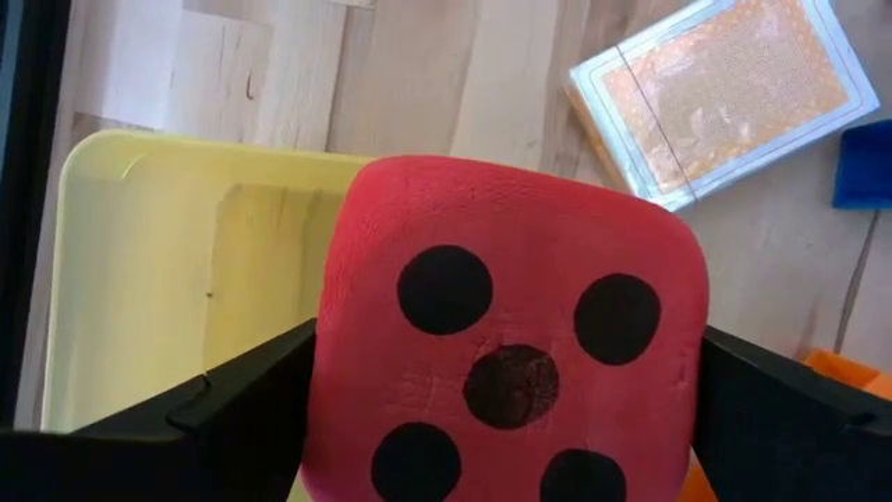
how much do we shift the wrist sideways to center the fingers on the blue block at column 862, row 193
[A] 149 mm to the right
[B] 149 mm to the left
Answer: A
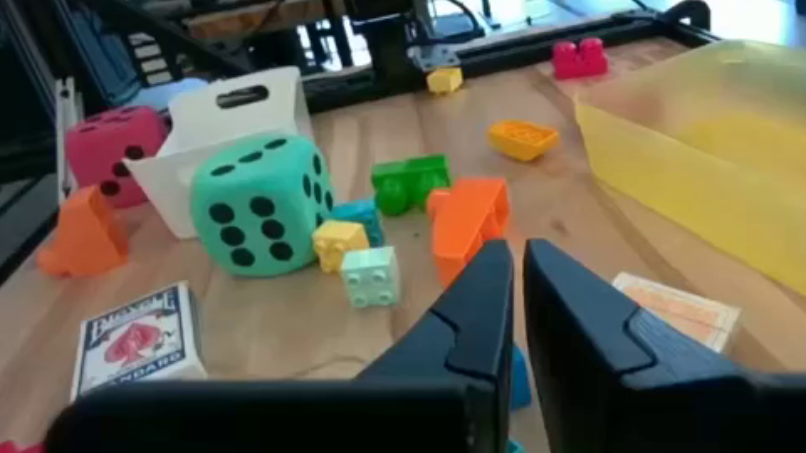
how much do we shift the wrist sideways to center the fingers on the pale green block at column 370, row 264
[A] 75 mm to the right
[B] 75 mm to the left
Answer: B
